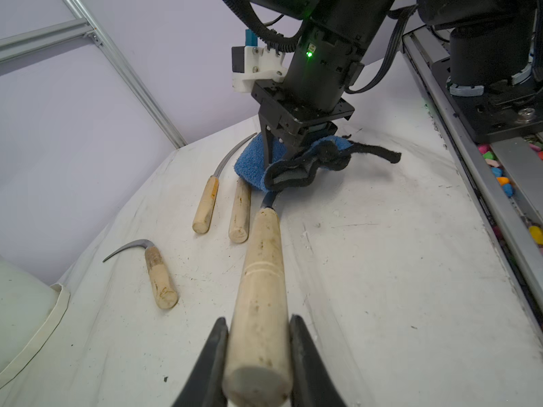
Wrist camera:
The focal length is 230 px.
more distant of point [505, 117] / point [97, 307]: Point [97, 307]
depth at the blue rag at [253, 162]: 30.2 cm
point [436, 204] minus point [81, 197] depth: -35.5 cm
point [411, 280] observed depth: 17.2 cm
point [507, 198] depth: 18.4 cm
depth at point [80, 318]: 33.9 cm
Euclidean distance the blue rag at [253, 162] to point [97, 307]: 31.6 cm
